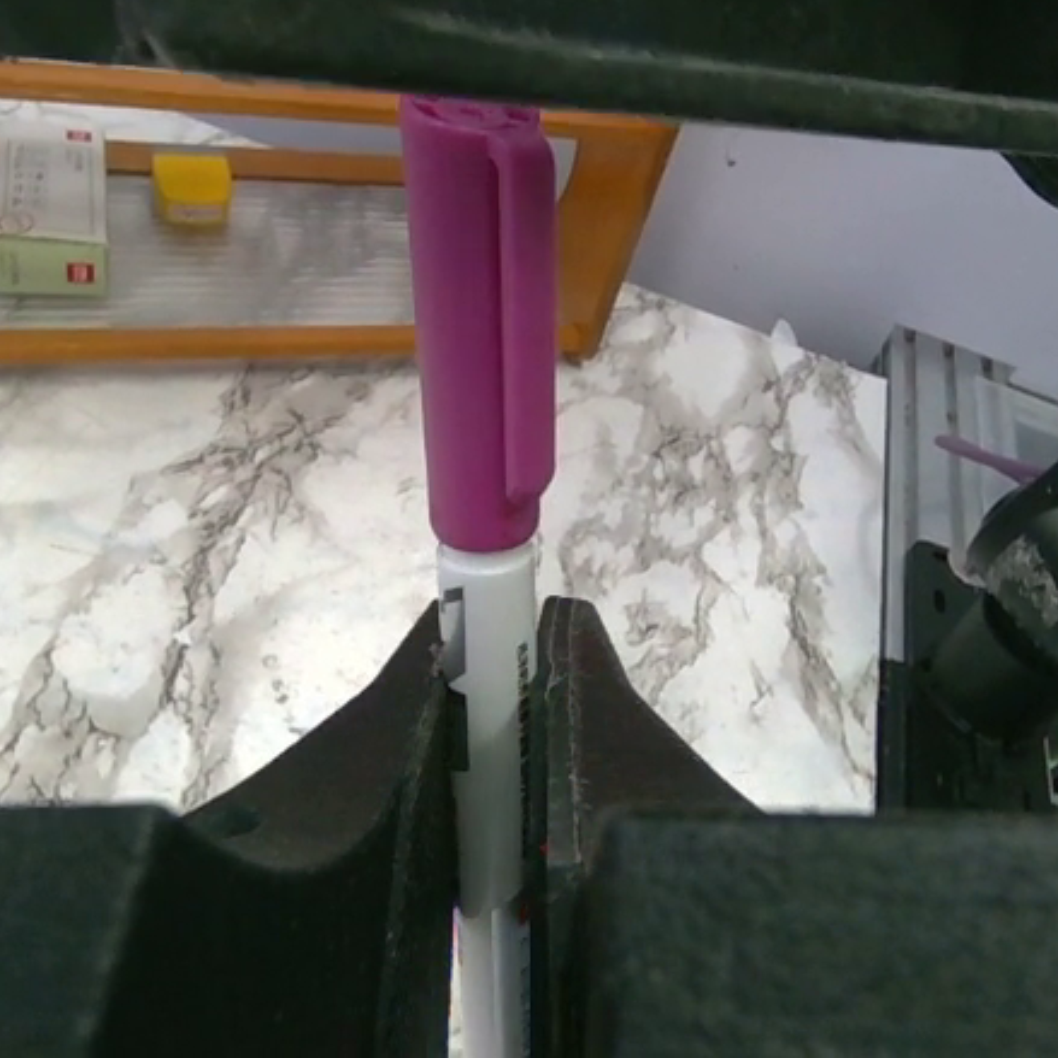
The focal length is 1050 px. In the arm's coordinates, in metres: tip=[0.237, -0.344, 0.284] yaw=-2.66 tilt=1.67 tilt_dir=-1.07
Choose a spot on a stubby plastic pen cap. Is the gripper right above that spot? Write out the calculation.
Stubby plastic pen cap: pixel (485, 336)
Going straight down, the gripper lands: below the picture
Gap right in the picture ≈ -0.016 m
Gap up in the picture ≈ -0.020 m (as if seen from straight overhead; perspective puts the point's pixel above the landing spot)
Picture right, in the arm's axes = (cos(yaw), sin(yaw)) = (cos(-2.66), sin(-2.66)) = (-0.886, -0.463)
Picture up, in the arm's axes = (-sin(yaw), cos(yaw)) = (0.463, -0.886)
Move = gap right × picture right + gap up × picture up = -0.016 × (-0.886, -0.463) + (-0.020) × (0.463, -0.886) = (0.005, 0.025) m
New position = tip + move = (0.237, -0.344) + (0.005, 0.025) = (0.242, -0.319) m
Distance to move = √(0.005² + 0.025²) = 0.025 m
Lined up (within 0.02 m)? 0.025 ≥ 0.02, so no
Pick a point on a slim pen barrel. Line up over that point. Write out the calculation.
Slim pen barrel: pixel (492, 683)
Going straight down, the gripper lands: below the picture
Gap right in the picture ≈ -0.008 m
Gap up in the picture ≈ -0.032 m (as if seen from straight overhead; perspective puts the point's pixel above the landing spot)
Picture right, in the arm's axes = (cos(yaw), sin(yaw)) = (cos(-2.66), sin(-2.66)) = (-0.886, -0.463)
Picture up, in the arm's axes = (-sin(yaw), cos(yaw)) = (0.463, -0.886)
Move = gap right × picture right + gap up × picture up = -0.008 × (-0.886, -0.463) + (-0.032) × (0.463, -0.886) = (-0.008, 0.032) m
New position = tip + move = (0.237, -0.344) + (-0.008, 0.032) = (0.229, -0.312) m
Distance to move = √((-0.008)² + 0.032²) = 0.033 m
Lined up already (within 0.02 m)? 0.033 ≥ 0.02, so no
